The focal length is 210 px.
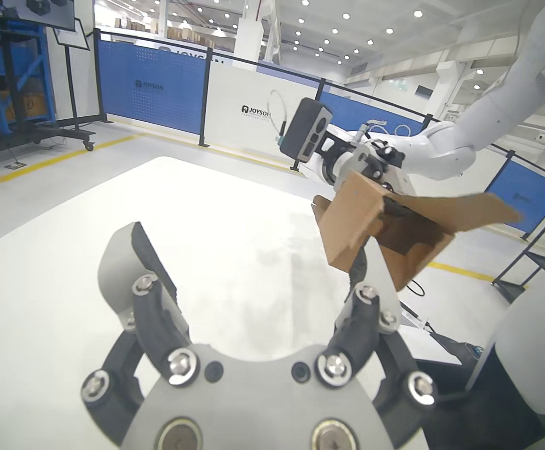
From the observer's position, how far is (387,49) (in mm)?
4717

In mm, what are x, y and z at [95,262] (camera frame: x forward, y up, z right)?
(277, -47, -231)

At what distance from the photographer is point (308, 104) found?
0.226 metres

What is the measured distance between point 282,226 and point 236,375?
45.0cm

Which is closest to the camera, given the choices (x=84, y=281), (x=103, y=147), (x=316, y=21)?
(x=84, y=281)

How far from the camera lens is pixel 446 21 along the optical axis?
344.0 cm

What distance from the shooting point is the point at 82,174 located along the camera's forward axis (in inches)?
62.21

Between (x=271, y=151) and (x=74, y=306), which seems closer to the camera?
(x=74, y=306)

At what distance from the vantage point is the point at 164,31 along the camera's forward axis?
354.8 centimetres

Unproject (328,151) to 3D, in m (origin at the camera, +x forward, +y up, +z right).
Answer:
(0.312, 0.119, 0.104)

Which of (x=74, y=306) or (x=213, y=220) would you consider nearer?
(x=74, y=306)

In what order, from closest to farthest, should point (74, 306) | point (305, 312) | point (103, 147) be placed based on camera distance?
point (74, 306)
point (305, 312)
point (103, 147)

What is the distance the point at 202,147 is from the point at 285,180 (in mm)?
1357

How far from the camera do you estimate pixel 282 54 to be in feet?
17.322

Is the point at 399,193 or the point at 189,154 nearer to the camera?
the point at 399,193

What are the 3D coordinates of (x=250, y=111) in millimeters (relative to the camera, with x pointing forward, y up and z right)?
(2689, 1560, -126)

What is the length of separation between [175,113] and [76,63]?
124.8 cm

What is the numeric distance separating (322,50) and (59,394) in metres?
7.236

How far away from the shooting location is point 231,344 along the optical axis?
24.1 cm

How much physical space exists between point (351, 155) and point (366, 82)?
6.677 metres

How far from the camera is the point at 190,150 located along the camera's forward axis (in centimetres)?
276.8

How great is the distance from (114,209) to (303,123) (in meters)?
0.371

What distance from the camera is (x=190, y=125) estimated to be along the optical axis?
286.8 cm
